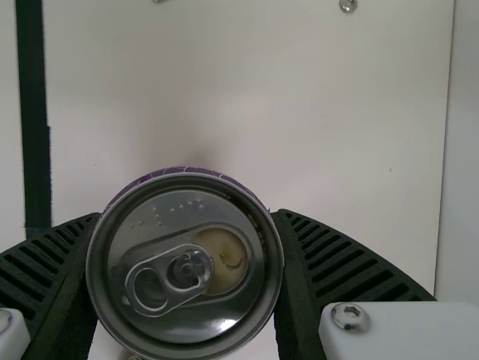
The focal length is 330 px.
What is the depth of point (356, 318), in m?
0.06
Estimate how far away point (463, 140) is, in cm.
24.3
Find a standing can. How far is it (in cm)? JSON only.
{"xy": [179, 327], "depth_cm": 9.0}
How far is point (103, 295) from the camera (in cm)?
9.0
